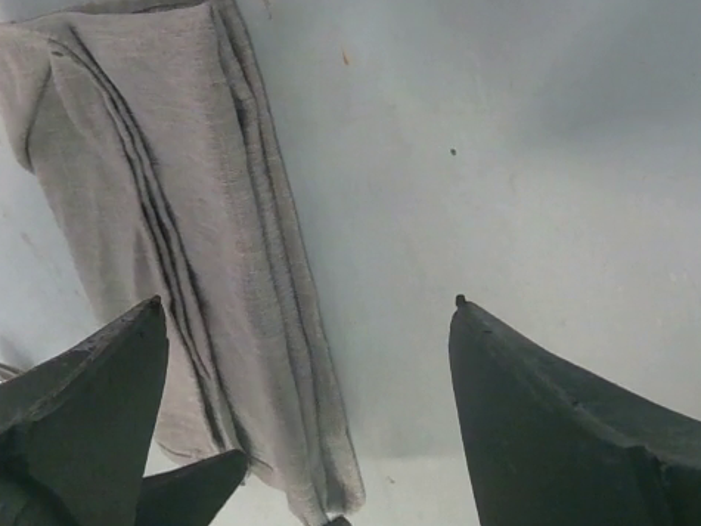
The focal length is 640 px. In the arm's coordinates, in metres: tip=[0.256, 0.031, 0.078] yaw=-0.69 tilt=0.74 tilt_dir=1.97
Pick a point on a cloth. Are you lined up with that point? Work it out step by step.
Cloth: at (123, 76)
Where the gripper would land if lowered vertically: (447, 200)
Gap right in the picture ≈ -0.137 m
Gap up in the picture ≈ 0.013 m
Picture right, in the arm's axes = (cos(yaw), sin(yaw)) = (cos(-0.69), sin(-0.69)) = (0.771, -0.637)
Picture up, in the arm's axes = (-sin(yaw), cos(yaw)) = (0.637, 0.771)
Move = gap right * picture right + gap up * picture up = -0.137 * (0.771, -0.637) + 0.013 * (0.637, 0.771) = (-0.097, 0.097) m
New position = tip + move = (0.256, 0.031) + (-0.097, 0.097) = (0.159, 0.128) m
Length of the move = sqrt((-0.097)^2 + 0.097^2) = 0.137 m
Lined up (within 0.02 m)? 0.137 >= 0.02, so no
